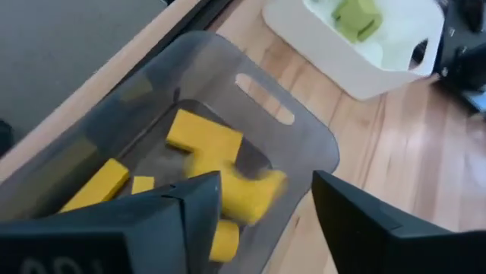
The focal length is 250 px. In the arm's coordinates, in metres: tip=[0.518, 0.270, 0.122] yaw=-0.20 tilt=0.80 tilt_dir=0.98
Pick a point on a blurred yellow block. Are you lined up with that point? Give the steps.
Blurred yellow block: at (254, 192)
Where the gripper would land if it went straight down: (208, 208)
Gap right in the image: about 0.025 m
Gap up in the image: about 0.008 m
Image right, in the arm's axes = (cos(yaw), sin(yaw)) = (cos(-0.20), sin(-0.20)) = (0.980, -0.199)
Image up, in the arm's axes = (-sin(yaw), cos(yaw)) = (0.199, 0.980)
Move = gap right * image right + gap up * image up = 0.025 * (0.980, -0.199) + 0.008 * (0.199, 0.980) = (0.026, 0.003) m
Goal = tip + move = (0.518, 0.270) + (0.026, 0.003) = (0.544, 0.273) m
Length of the move = sqrt(0.026^2 + 0.003^2) = 0.026 m
Lined up (within 0.02 m)? 0.026 >= 0.02, so no
